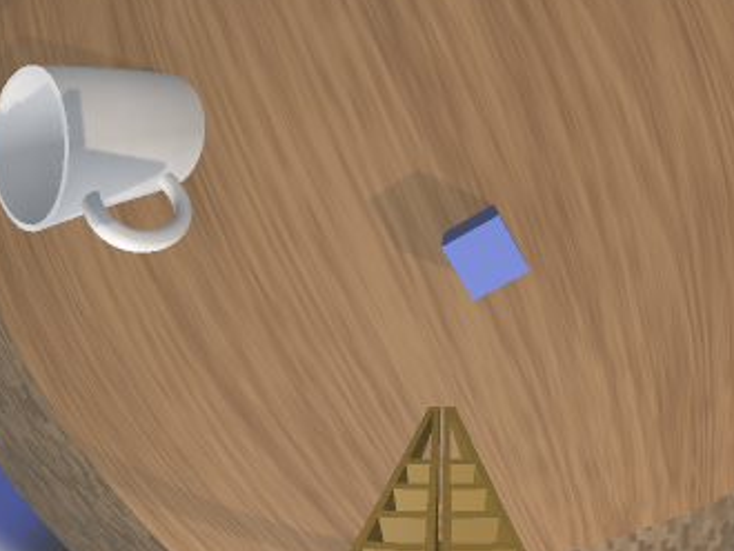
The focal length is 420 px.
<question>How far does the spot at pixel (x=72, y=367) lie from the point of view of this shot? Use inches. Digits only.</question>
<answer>12.7</answer>
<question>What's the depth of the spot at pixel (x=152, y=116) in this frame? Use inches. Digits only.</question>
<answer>7.0</answer>
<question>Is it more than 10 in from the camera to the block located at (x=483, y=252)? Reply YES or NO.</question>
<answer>NO</answer>
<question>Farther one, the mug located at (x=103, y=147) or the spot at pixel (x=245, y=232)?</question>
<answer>spot at pixel (x=245, y=232)</answer>
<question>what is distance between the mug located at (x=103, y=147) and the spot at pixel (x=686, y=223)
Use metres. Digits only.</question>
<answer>0.285</answer>
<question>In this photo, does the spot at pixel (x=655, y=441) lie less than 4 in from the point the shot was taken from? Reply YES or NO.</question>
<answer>NO</answer>
